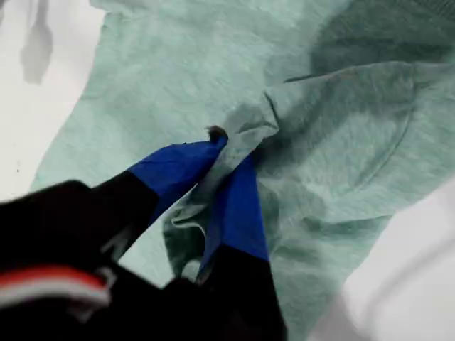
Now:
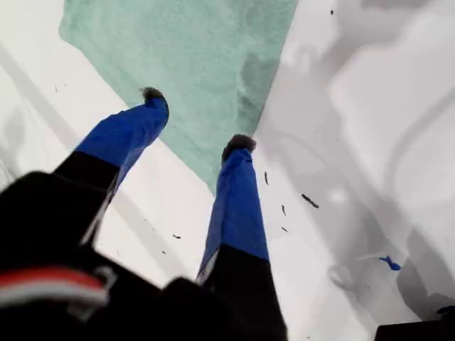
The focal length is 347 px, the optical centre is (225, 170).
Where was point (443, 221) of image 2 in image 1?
out of view
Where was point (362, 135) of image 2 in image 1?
out of view
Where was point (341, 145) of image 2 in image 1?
out of view
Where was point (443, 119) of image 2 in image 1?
out of view
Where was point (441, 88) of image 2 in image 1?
out of view
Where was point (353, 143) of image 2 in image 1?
out of view
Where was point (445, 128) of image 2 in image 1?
out of view
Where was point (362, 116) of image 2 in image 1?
out of view
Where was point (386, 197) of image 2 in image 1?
out of view
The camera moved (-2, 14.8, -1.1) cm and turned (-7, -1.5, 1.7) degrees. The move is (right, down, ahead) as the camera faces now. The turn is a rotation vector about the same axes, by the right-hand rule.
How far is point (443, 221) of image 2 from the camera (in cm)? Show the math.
Match in image 1: out of view, so can't triangulate
Depth by eye: about 20.0 cm
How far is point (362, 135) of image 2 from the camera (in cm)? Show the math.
Match in image 1: out of view, so can't triangulate
Depth by eye: about 21.1 cm
